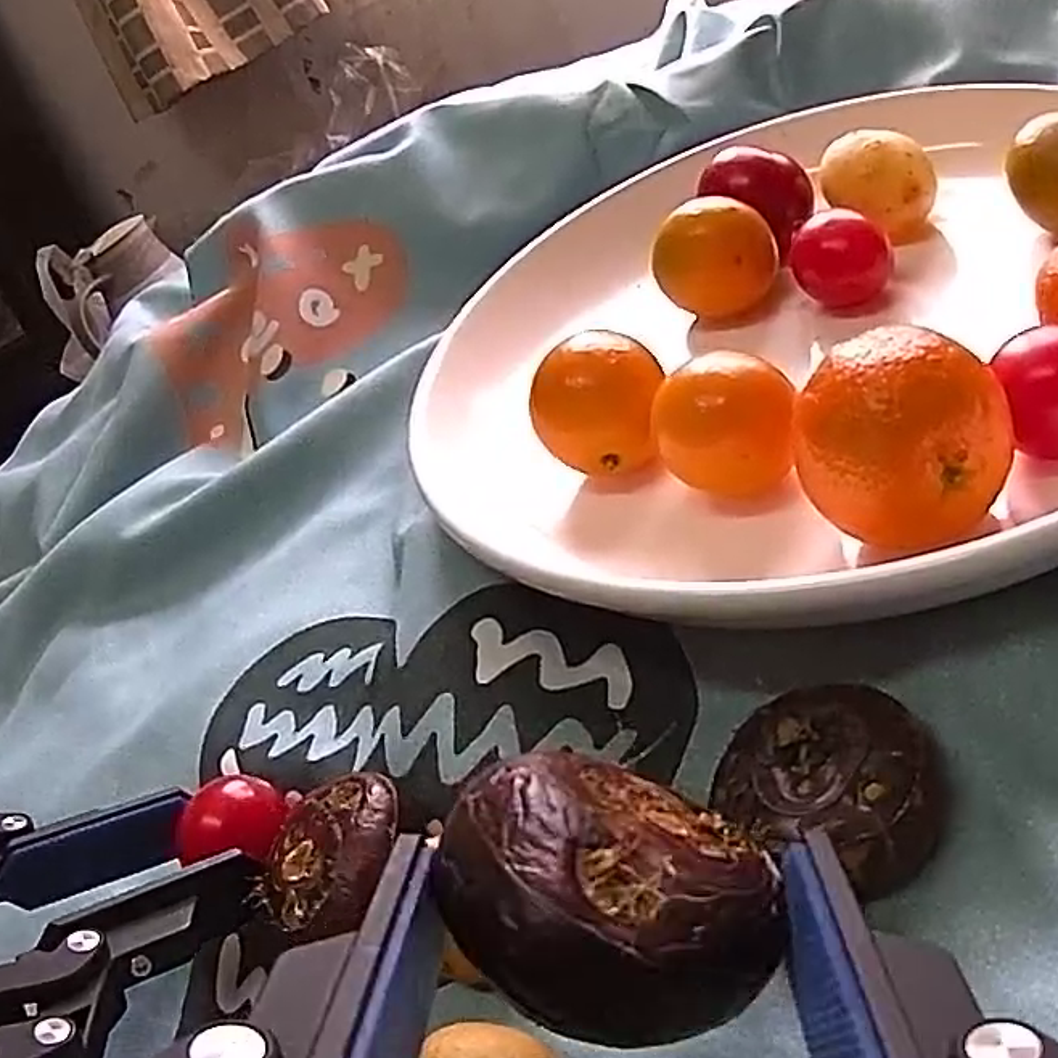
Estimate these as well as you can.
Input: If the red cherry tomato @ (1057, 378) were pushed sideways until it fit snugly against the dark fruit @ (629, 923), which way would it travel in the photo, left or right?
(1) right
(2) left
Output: 2
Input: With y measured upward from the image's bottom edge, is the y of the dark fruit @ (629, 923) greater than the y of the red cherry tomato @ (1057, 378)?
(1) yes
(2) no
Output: 2
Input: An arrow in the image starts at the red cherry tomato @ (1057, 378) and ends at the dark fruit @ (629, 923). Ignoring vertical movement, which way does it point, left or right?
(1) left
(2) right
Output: 1
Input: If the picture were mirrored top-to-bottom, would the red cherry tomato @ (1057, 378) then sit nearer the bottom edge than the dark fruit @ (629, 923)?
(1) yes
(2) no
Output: 1
